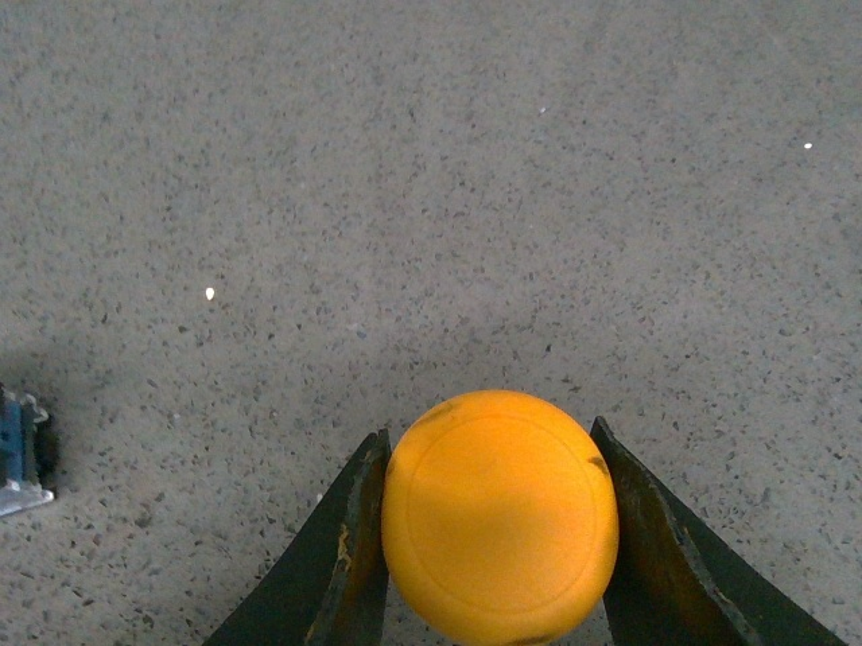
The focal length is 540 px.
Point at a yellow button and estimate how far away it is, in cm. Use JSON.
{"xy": [501, 528], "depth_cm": 7.8}
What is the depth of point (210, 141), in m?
0.234
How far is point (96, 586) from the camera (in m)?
0.151
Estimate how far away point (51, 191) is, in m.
0.213
